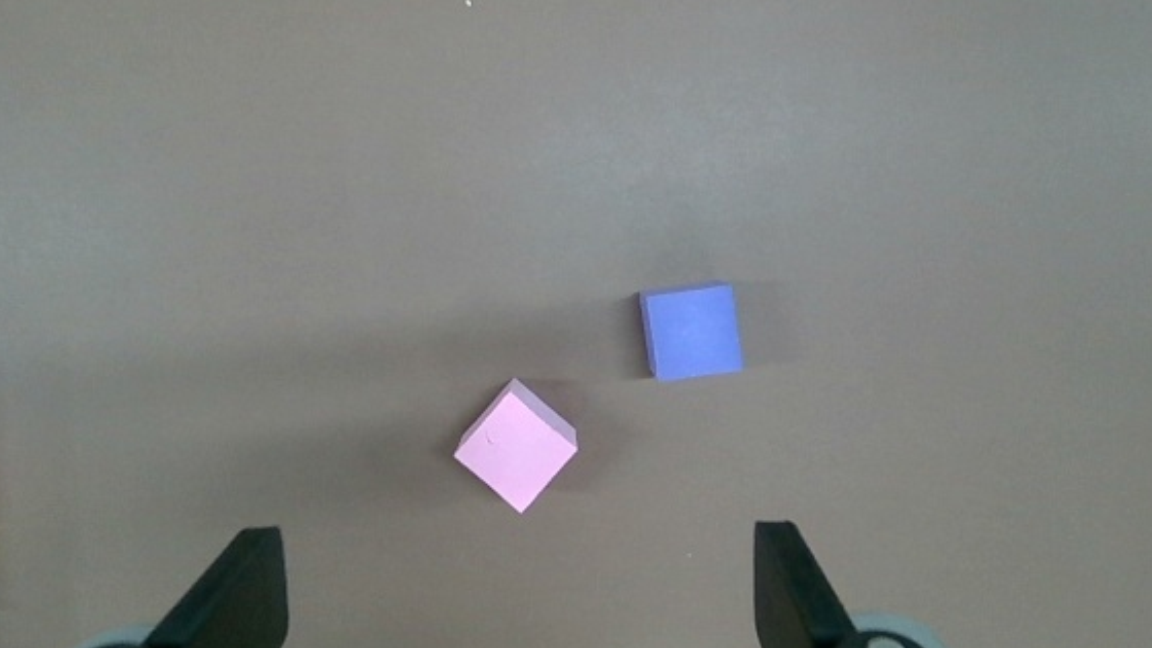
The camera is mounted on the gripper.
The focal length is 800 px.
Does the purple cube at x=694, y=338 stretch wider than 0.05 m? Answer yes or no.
Yes.

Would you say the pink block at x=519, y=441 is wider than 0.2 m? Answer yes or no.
No.

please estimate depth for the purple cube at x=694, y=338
0.543 m.

